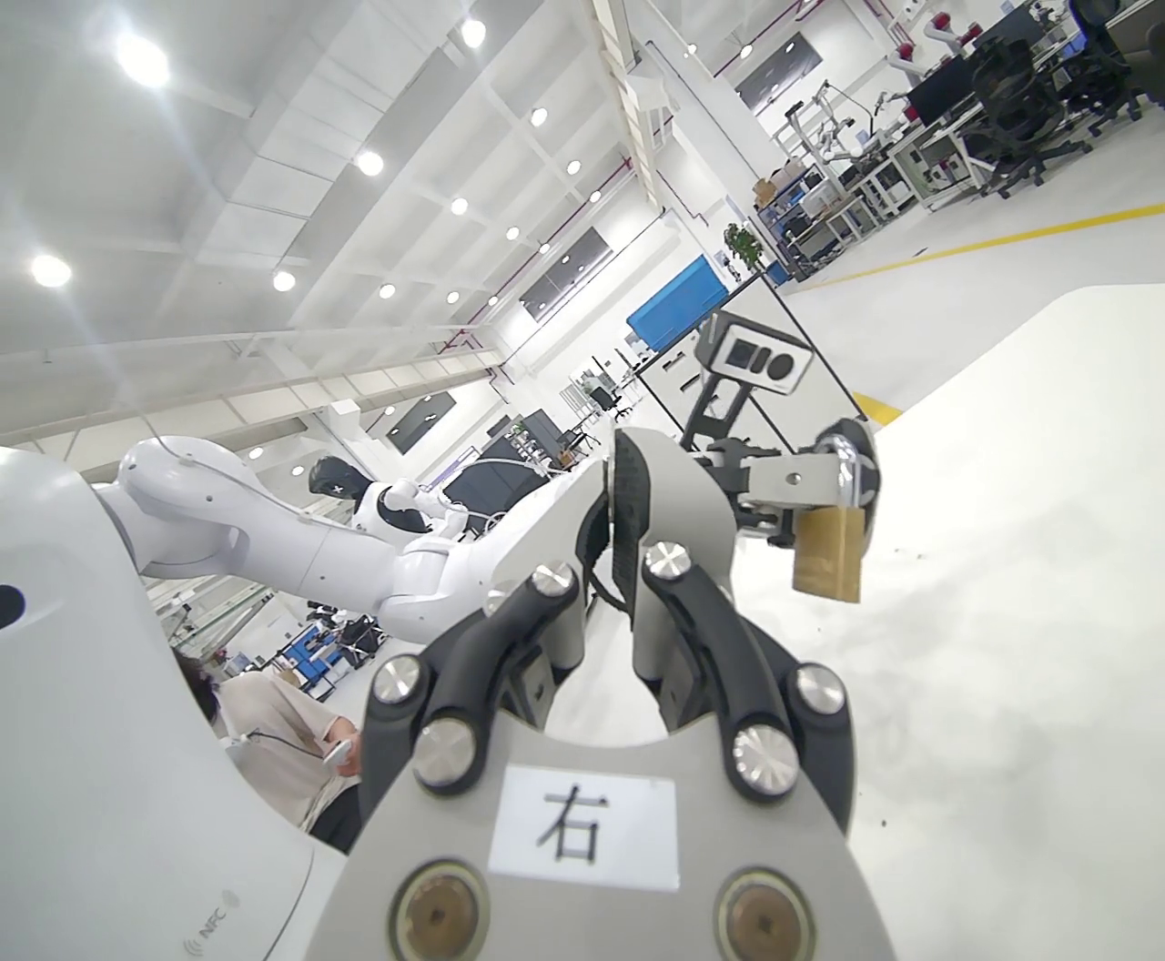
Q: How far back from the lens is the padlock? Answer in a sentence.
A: It's about 16.1 cm away.
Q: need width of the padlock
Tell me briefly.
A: Around 2.5 cm, I'd say.
